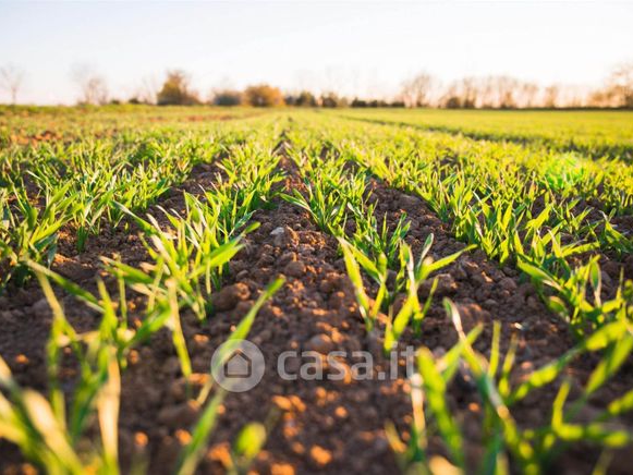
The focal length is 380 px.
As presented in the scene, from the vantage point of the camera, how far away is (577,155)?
616 cm

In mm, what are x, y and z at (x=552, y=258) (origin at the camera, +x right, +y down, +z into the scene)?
(946, 85, 1523)

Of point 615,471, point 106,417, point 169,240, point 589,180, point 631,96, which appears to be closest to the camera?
point 106,417

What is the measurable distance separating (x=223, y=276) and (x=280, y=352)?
0.60 metres

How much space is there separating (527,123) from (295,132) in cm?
1557

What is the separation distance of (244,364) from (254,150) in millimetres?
3242

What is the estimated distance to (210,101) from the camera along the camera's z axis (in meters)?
65.9

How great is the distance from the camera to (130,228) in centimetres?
225

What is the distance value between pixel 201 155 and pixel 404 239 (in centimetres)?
274

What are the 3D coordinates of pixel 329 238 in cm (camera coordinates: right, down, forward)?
(7, 0, 209)

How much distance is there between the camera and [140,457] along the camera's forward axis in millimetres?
798

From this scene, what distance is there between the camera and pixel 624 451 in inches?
31.2

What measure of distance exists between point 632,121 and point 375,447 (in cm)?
3072

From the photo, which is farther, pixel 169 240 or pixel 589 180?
pixel 589 180

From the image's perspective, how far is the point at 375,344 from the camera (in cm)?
116

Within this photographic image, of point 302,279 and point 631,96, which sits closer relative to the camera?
point 302,279

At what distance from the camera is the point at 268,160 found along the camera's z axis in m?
3.68

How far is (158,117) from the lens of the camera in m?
20.0

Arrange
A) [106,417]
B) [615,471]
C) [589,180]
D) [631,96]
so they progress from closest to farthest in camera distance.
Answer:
1. [106,417]
2. [615,471]
3. [589,180]
4. [631,96]

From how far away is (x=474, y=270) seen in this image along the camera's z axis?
5.63 feet

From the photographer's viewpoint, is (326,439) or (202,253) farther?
(202,253)

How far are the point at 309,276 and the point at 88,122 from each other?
13440 mm

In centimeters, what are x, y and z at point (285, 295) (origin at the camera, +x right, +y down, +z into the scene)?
(-12, 22, 143)
